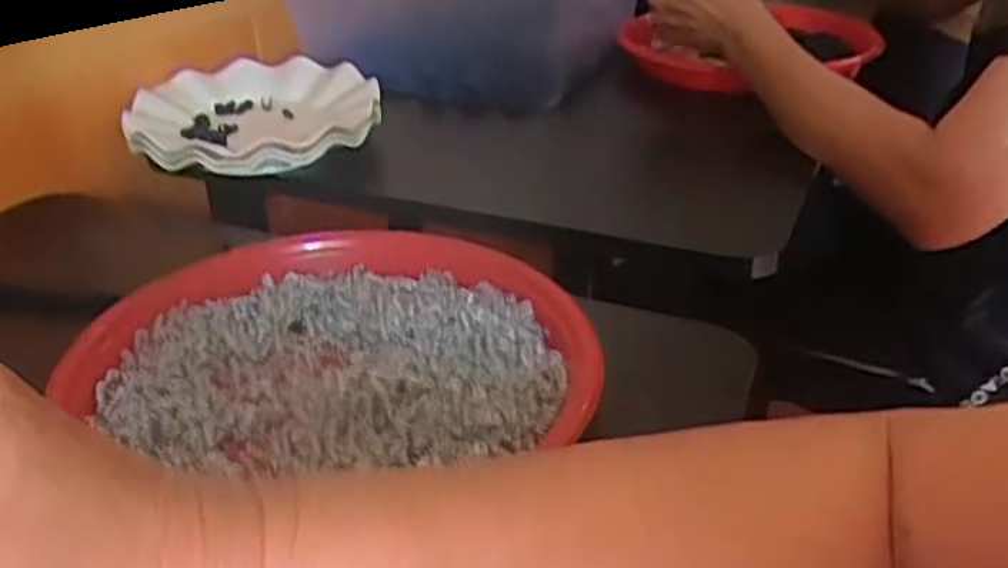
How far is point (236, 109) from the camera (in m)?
0.652
